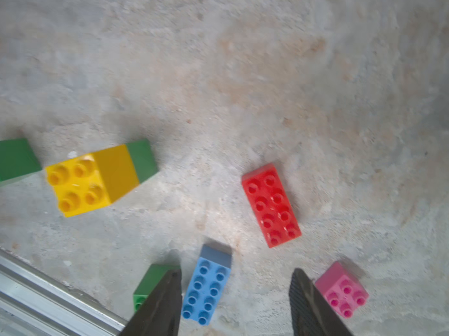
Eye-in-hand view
**Question:** Does `assert z(the yellow brick @ (91, 180)) >= z(the pink brick @ (340, 288))` pass, with z the distance along the camera's optical axis?
Options: no | yes
**Answer:** no

**Question:** Drag the pink brick @ (340, 288) horizontally toward the nearest side edge of the frame. Which of its sides is at the back, right or left?
Options: left | right
**Answer:** left

**Question:** Holding the yellow brick @ (91, 180) still, which way must the gripper be shifted, left or right as the camera sees it, to end up at the yellow brick @ (91, 180)?
Options: left | right
**Answer:** left

**Question:** A cursor meant for the yellow brick @ (91, 180) was placed on the pink brick @ (340, 288) by mistake. Which direction, as seen in this photo, corrects it: right or left?
Options: left | right
**Answer:** left

